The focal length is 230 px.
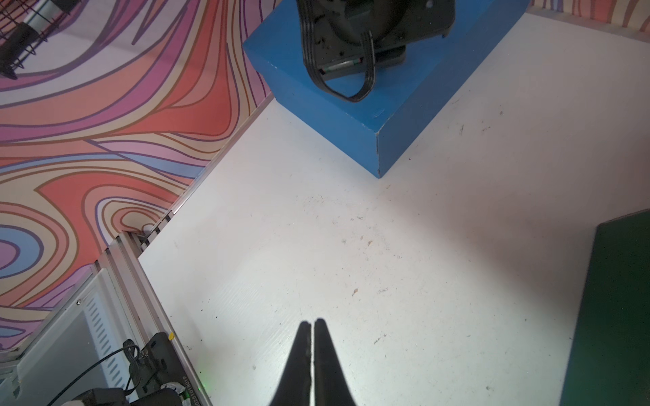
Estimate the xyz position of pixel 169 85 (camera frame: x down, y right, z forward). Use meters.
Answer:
(-0.180, -0.240, 0.374)

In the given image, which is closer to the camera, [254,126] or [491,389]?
[491,389]

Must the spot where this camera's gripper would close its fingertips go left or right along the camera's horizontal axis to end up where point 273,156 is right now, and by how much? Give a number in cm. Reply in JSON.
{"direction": "left", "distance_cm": 7.5}

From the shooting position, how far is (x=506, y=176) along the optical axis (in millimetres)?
291

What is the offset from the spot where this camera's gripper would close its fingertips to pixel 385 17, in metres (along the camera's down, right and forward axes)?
(-0.162, 0.045, 0.051)

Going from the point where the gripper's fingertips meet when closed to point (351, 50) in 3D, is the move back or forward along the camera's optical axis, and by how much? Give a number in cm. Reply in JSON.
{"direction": "forward", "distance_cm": 6.4}

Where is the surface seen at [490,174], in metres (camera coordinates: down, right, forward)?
(-0.035, 0.229, 0.297)

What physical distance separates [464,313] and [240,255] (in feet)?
1.011

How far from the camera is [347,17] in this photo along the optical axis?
12.7 cm

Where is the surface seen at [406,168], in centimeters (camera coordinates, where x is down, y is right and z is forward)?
(-4.6, 13.2, 33.0)

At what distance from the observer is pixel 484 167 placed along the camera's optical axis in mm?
302

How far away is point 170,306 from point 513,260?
482mm

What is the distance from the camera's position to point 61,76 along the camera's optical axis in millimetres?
289

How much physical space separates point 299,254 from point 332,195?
0.096m

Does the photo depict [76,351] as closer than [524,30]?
No

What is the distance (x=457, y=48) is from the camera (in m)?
0.264

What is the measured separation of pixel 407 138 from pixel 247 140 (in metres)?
0.283

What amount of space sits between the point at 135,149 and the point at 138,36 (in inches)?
6.36

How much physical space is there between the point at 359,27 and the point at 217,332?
0.375 meters

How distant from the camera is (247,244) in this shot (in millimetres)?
362

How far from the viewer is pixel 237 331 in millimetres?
322

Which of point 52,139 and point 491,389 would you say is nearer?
point 491,389

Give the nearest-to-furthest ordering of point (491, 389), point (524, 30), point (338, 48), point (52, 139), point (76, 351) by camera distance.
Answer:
point (338, 48), point (491, 389), point (52, 139), point (524, 30), point (76, 351)

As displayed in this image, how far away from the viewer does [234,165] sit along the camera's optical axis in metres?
0.420

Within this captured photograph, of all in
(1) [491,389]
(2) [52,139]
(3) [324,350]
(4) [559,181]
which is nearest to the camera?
(3) [324,350]

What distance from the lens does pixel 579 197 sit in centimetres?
26.4

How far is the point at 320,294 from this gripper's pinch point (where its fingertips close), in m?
0.222
